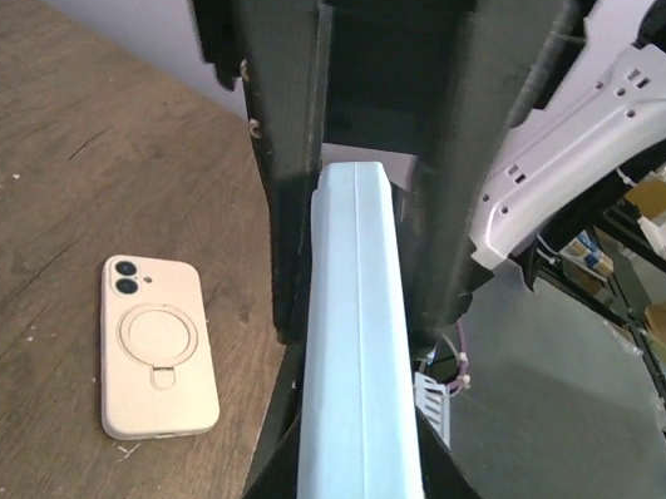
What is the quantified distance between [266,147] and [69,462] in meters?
0.286

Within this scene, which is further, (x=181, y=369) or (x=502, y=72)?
(x=181, y=369)

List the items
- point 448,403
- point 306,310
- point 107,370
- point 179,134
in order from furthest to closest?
point 179,134
point 448,403
point 107,370
point 306,310

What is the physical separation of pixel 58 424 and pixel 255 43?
300 millimetres

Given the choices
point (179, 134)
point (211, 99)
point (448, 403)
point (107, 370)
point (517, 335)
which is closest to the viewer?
point (107, 370)

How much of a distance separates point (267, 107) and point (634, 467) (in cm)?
67.2

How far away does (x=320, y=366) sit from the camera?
0.073m

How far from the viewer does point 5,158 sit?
0.428m

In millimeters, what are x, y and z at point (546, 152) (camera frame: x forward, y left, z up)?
(372, -165, 75)

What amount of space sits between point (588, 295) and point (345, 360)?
891mm

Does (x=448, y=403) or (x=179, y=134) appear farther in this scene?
(x=179, y=134)

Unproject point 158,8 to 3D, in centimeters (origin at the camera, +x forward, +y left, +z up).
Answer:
(65.4, 22.8, 31.6)

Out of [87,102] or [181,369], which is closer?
[181,369]

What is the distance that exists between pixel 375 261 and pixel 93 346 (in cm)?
33.6

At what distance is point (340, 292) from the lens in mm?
79

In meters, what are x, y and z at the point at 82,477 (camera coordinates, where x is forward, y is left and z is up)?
(0.294, 0.149, -0.135)

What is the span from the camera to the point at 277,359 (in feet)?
1.392

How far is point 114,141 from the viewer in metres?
0.512

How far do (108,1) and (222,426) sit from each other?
0.585m

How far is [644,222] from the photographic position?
1.263m

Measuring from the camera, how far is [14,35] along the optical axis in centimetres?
54.8

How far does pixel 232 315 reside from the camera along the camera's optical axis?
1.420 ft

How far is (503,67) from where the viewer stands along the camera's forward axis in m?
0.098
